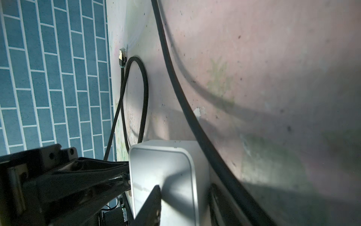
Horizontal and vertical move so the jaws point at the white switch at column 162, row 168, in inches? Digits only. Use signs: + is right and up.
-0.6, 0.6
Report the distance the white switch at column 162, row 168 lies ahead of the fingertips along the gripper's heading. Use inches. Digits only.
0.2
